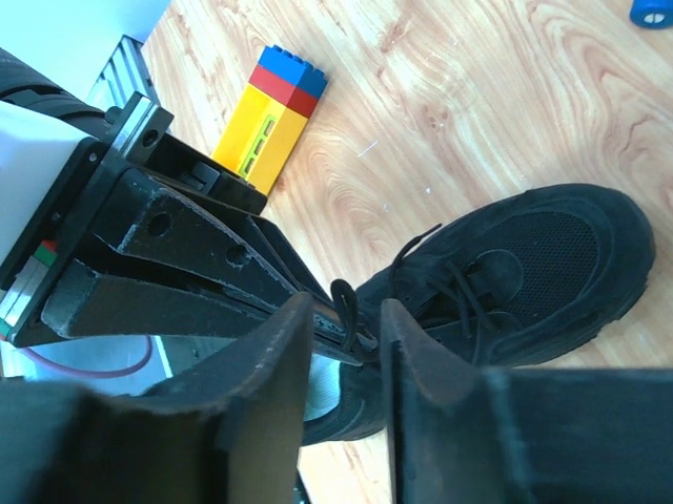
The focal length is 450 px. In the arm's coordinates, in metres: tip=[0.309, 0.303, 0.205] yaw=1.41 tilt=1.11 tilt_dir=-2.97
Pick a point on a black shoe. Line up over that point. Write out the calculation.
Black shoe: pixel (511, 286)
Going straight down, the gripper lands at: (464, 305)
Error right in the image ~ 0.022 m
Error up in the image ~ 0.011 m
Image right, in the arm's axes = (cos(yaw), sin(yaw)) = (cos(1.41), sin(1.41)) = (0.160, 0.987)
Image up, in the arm's axes = (-sin(yaw), cos(yaw)) = (-0.987, 0.160)
Move = error right * image right + error up * image up = 0.022 * (0.160, 0.987) + 0.011 * (-0.987, 0.160) = (-0.007, 0.023) m
New position = tip + move = (0.309, 0.303) + (-0.007, 0.023) = (0.302, 0.326) m
Length of the move = sqrt((-0.007)**2 + 0.023**2) = 0.024 m
Already lined up (within 0.02 m)? 0.024 >= 0.02, so no
